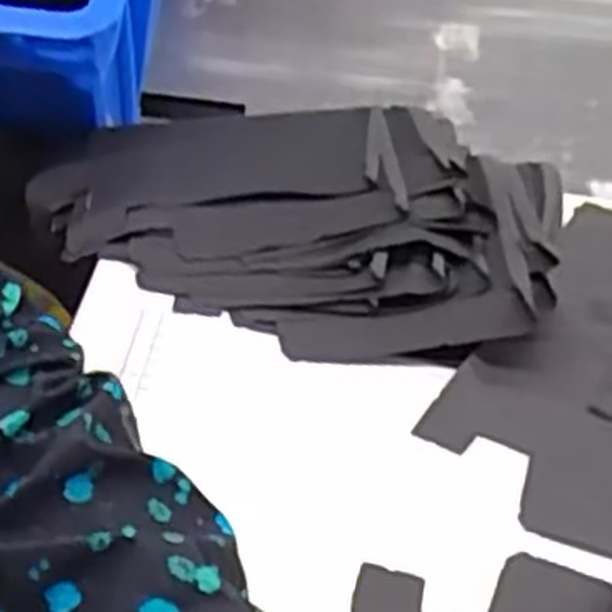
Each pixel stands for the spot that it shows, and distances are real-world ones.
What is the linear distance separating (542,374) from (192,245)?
0.177m

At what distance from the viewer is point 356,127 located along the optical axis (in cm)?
63.3

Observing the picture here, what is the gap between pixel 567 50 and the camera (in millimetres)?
863

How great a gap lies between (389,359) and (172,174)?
0.569 ft

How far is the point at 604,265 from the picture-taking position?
57.9 centimetres

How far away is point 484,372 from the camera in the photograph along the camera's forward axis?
49.3 cm

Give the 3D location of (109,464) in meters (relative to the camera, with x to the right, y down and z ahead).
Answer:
(-0.058, 0.047, 0.310)

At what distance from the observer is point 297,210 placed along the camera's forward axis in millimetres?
551

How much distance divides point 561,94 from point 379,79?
5.20 inches

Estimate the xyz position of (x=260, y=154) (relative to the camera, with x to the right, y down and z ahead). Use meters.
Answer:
(-0.026, -0.083, 0.608)

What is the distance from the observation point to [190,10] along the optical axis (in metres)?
0.847

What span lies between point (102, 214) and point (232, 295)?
96 millimetres

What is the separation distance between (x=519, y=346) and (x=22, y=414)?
10.44 inches

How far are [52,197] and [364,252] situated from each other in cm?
18.8

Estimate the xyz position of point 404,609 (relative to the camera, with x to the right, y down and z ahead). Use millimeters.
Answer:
(35, 107, 374)

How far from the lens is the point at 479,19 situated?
0.873 m

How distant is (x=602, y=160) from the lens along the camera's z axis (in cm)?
81.8

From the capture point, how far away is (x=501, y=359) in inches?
19.59
